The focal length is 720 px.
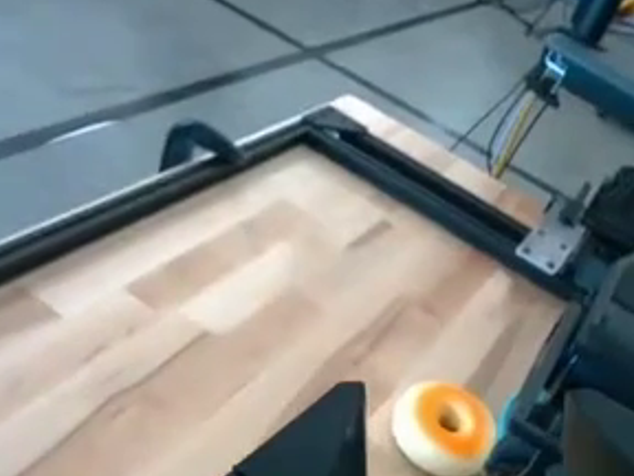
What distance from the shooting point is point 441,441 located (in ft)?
1.655

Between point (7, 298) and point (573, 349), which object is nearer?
point (573, 349)

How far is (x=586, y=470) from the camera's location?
90mm

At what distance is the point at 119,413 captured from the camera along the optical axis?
0.489m

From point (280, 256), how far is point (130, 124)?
1.848 meters

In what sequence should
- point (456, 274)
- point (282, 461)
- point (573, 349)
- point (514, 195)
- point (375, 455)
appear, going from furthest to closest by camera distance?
point (514, 195) > point (456, 274) > point (375, 455) > point (573, 349) > point (282, 461)

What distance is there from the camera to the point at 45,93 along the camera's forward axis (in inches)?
93.88

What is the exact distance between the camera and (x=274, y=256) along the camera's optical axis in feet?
2.208

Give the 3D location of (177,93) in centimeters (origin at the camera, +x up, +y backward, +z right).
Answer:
(50.2, -264.0, -47.9)

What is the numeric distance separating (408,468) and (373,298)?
19.1 centimetres

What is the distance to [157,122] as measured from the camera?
245.9 centimetres

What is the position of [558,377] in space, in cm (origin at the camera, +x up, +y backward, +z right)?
(-5.6, -27.4, 9.7)

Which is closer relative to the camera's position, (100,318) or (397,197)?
(100,318)

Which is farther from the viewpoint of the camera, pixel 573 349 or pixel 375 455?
pixel 375 455

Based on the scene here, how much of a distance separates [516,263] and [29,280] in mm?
478

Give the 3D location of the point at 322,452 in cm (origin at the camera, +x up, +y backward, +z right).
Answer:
(-2.4, -7.9, 0.1)

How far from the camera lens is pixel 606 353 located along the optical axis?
0.869 feet

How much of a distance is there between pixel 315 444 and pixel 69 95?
2506 millimetres

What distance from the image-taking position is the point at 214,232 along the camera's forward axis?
0.676 m

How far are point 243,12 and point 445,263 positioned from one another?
114.91 inches

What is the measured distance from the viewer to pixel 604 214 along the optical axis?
2.151 feet

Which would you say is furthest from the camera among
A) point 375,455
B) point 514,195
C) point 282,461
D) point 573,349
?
point 514,195

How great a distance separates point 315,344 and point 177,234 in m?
0.166
